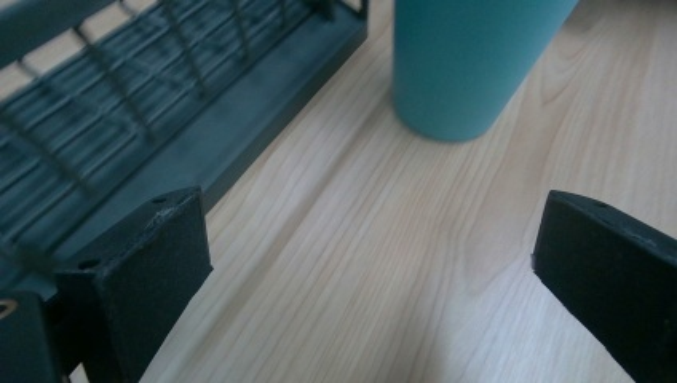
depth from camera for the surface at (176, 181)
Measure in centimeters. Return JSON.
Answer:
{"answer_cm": 15.8}
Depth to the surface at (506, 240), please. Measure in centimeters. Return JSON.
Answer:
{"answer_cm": 15.7}
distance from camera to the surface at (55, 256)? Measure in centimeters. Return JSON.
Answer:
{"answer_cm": 13.6}
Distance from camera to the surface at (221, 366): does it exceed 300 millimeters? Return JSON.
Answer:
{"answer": false}
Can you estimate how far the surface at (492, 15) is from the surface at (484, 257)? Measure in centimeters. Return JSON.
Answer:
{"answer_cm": 9.7}
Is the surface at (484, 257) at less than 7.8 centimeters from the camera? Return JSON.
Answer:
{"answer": false}
